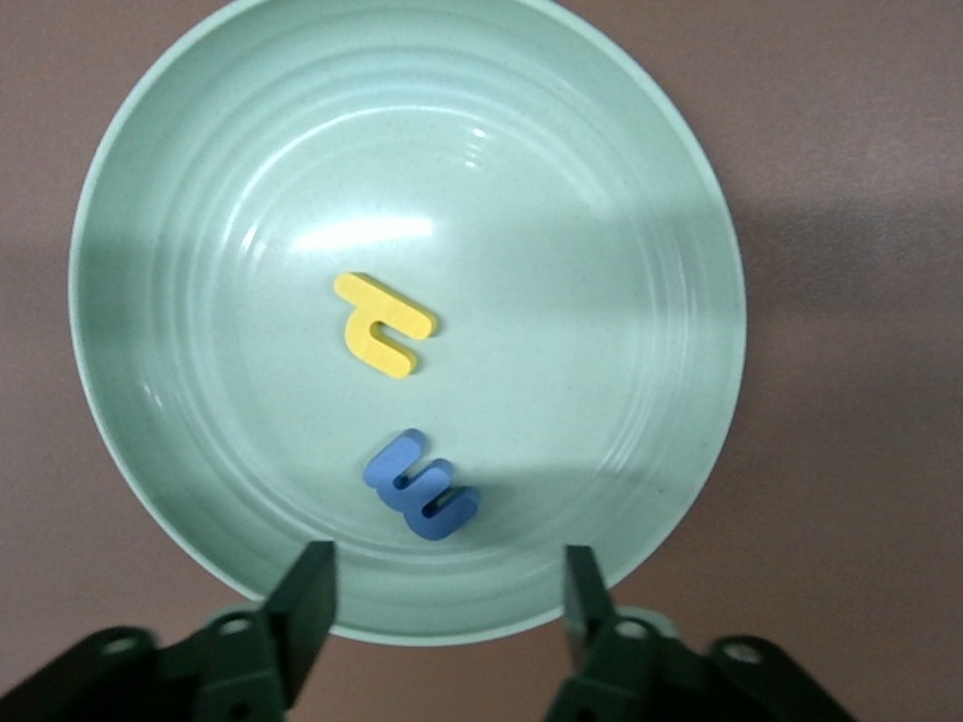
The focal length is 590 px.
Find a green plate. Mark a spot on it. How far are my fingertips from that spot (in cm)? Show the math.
Where the fingertips would meet: pixel (449, 587), depth ≈ 16.4 cm
Green plate: pixel (197, 179), depth ≈ 17.9 cm
Forward = object depth - fingertip depth = 17.9 - 16.4 = 1.5 cm
Right of the fingertips ≈ -7.9 cm
Down from the fingertips ≈ -12.0 cm
Distance = sqrt(forward^2 + right^2 + down^2) = sqrt(1.5^2 + (-7.9)^2 + (-12.0)^2) = 14.4 cm
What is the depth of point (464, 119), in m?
0.173
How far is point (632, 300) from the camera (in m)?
0.177
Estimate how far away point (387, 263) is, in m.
0.186
